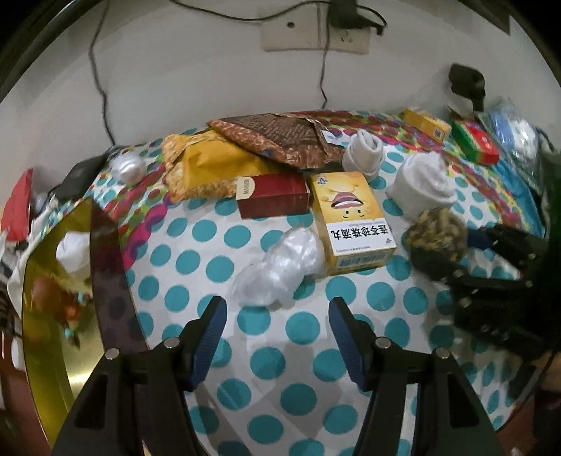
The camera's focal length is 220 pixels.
- i need the depth for the yellow box at 351,225
I need it in centimeters. Answer in a sentence.
- In camera coordinates, the yellow box at 351,225 has a depth of 15.5 centimetres.
- depth of the spot at 275,386
I need it in centimeters. Answer in a sentence.
- Measured from the camera, the spot at 275,386 is 12.5 centimetres away.
- Which object, the spot at 366,275 or the spot at 154,239, has more distance to the camera? Answer in a sentence.
- Between the spot at 366,275 and the spot at 154,239, the object deeper in the scene is the spot at 154,239.
- Give me the range from the camera to the spot at 127,348. I need it in centimeters. Answer in a sentence.
- The distance from the camera to the spot at 127,348 is 11.2 centimetres.
- How far into the scene is the spot at 222,242, counting from the camera? I need it in centimeters. Answer in a sentence.
- Relative to the camera, the spot at 222,242 sits at a depth of 19.0 centimetres.
- Could you estimate how far the spot at 102,153 is from the camera? I need it in centimeters. Answer in a sentence.
- Relative to the camera, the spot at 102,153 sits at a depth of 30.9 centimetres.
